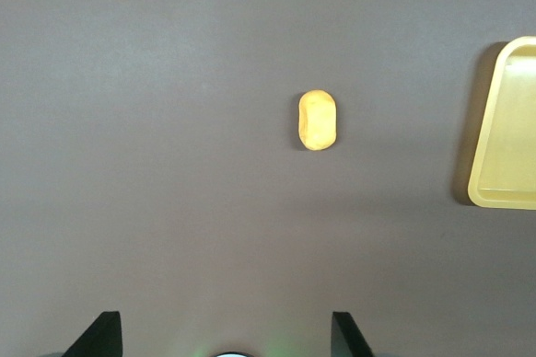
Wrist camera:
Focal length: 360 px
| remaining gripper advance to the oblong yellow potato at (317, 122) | 16 inches |
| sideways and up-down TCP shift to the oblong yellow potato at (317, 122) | right 4 inches; up 6 inches |
